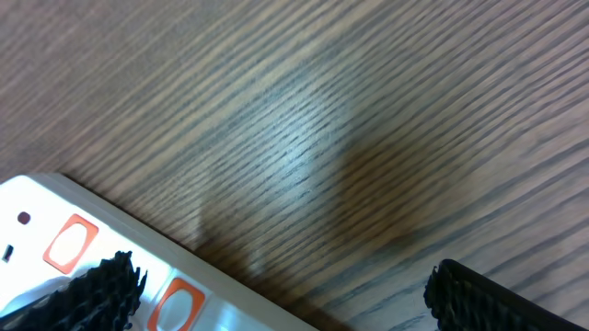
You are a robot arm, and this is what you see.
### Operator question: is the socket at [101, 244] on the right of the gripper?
no

